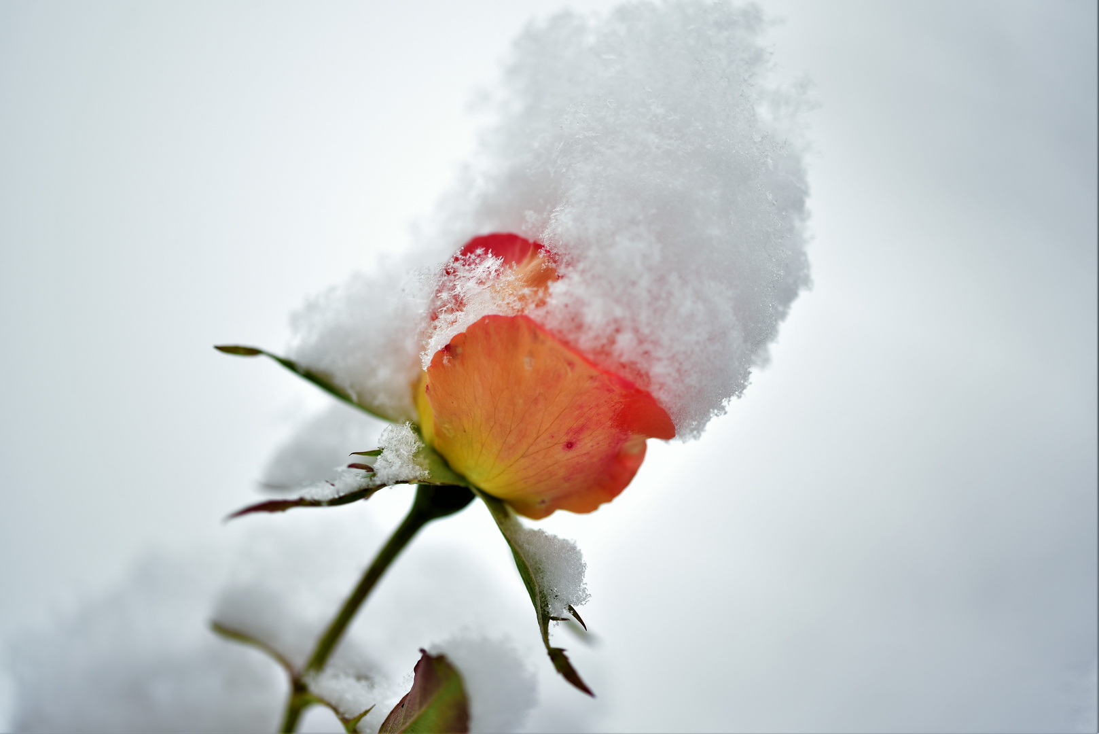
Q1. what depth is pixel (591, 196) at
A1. About 87 millimeters

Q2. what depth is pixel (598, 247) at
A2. About 84 millimeters

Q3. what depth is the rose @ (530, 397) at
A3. About 93 millimeters

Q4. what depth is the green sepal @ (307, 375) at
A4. About 117 millimeters

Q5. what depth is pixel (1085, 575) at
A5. About 162 millimeters

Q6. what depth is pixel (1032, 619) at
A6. About 157 millimeters

